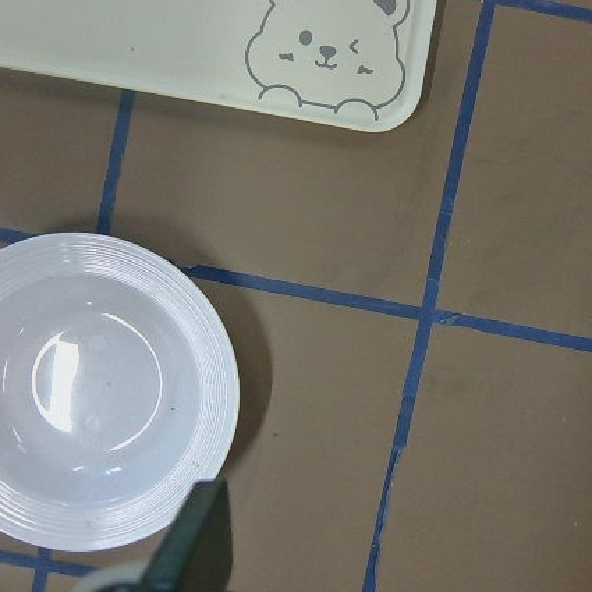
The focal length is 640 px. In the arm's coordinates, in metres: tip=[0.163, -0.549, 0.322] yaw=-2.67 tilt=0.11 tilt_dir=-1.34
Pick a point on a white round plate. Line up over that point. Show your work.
White round plate: at (82, 379)
Going straight down, the gripper lands at: (382, 340)
Gap right in the picture ≈ -0.221 m
Gap up in the picture ≈ -0.023 m
Picture right, in the arm's axes = (cos(yaw), sin(yaw)) = (cos(-2.67), sin(-2.67)) = (-0.891, -0.454)
Picture up, in the arm's axes = (-sin(yaw), cos(yaw)) = (0.454, -0.891)
Move = gap right · picture right + gap up · picture up = -0.221 · (-0.891, -0.454) + (-0.023) · (0.454, -0.891) = (0.186, 0.121) m
New position = tip + move = (0.163, -0.549) + (0.186, 0.121) = (0.349, -0.428) m
Distance to move = √(0.186² + 0.121²) = 0.222 m
Lined up before moving (within 0.02 m)? 0.222 ≥ 0.02, so no
